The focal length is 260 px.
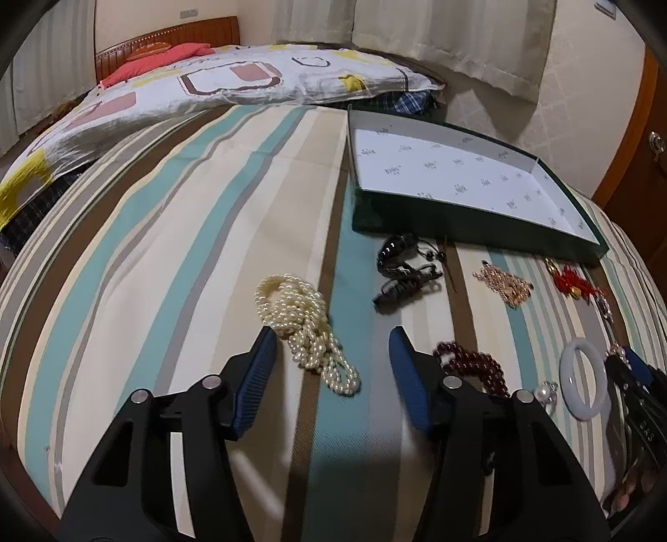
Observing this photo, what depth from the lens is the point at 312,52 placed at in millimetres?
709

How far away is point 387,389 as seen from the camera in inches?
4.47

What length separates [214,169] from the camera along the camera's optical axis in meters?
0.216

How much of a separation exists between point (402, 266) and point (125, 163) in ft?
1.180

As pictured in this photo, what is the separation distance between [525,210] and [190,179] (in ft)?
1.203

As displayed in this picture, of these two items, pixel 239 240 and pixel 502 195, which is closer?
pixel 239 240

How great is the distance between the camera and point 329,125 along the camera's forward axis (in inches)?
12.17

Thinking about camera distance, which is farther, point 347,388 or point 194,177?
point 194,177

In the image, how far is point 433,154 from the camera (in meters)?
0.285

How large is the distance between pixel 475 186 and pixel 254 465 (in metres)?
0.313

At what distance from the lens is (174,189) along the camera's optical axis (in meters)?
0.195

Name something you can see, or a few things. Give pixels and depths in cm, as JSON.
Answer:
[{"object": "striped bedspread", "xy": [187, 233], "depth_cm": 16.3}]

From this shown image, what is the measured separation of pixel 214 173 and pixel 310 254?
0.451ft

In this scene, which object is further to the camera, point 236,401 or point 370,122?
point 370,122

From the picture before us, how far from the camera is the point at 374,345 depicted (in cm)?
12.8

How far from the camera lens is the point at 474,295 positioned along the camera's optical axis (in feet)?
0.506

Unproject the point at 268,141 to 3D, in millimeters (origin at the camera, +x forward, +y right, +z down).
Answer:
(263, -75, -148)

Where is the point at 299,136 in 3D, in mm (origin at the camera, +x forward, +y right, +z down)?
(279, -41, -160)
